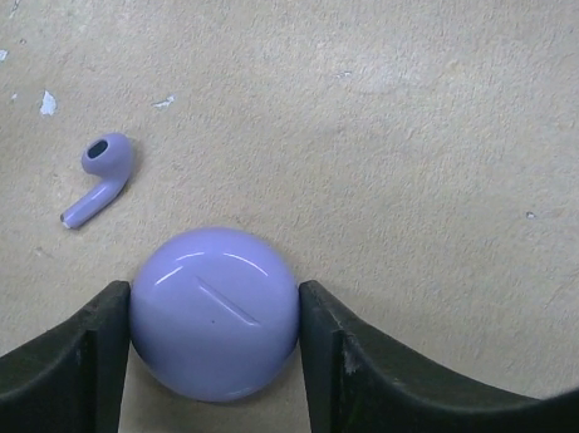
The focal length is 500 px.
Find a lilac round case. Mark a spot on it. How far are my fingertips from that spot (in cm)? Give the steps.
Where the fingertips would meet: at (215, 293), depth ≈ 15.0 cm
Lilac round case: at (215, 303), depth ≈ 13.4 cm
Forward = object depth − fingertip depth = 13.4 − 15.0 = -1.6 cm
Right of the fingertips ≈ 0.0 cm
Down from the fingertips ≈ 0.1 cm
Total distance = √(forward² + right² + down²) = √((-1.6)² + 0.0² + 0.1²) = 1.6 cm
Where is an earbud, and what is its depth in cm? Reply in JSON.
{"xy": [108, 156], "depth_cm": 13.8}
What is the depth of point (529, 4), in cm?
14.8
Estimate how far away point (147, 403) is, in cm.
15.6
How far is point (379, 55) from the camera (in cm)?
15.0
